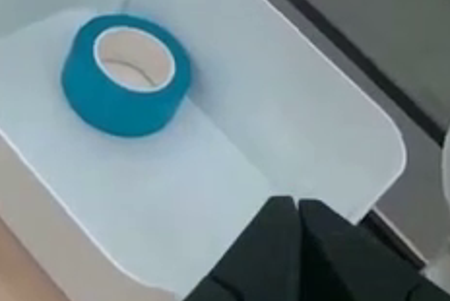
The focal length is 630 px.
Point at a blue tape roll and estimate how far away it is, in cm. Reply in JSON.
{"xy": [127, 111], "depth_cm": 30.6}
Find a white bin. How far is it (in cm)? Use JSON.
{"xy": [127, 210], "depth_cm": 29.4}
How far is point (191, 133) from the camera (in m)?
0.337
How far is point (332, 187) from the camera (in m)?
0.307
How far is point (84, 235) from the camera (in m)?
0.218
